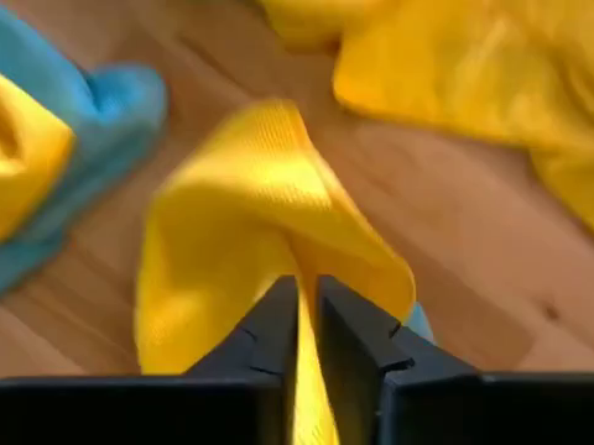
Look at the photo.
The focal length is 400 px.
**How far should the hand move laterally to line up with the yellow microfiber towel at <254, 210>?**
19 mm to the left

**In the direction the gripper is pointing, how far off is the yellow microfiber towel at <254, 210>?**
around 73 mm

